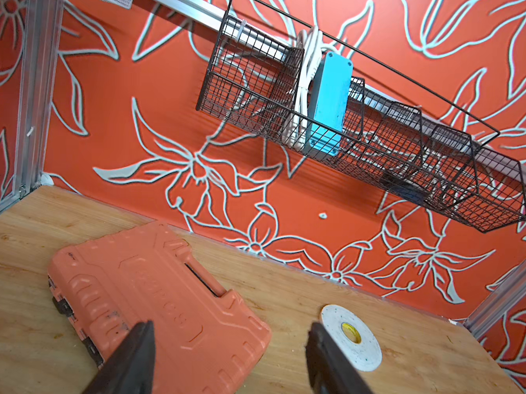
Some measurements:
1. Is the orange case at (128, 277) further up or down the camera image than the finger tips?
up
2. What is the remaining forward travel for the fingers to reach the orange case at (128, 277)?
about 20.2 cm
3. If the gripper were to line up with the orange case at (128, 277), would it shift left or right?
left
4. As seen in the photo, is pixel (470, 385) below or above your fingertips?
below
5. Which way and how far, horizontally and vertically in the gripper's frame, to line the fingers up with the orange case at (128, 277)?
left 14.1 cm, then down 17.2 cm
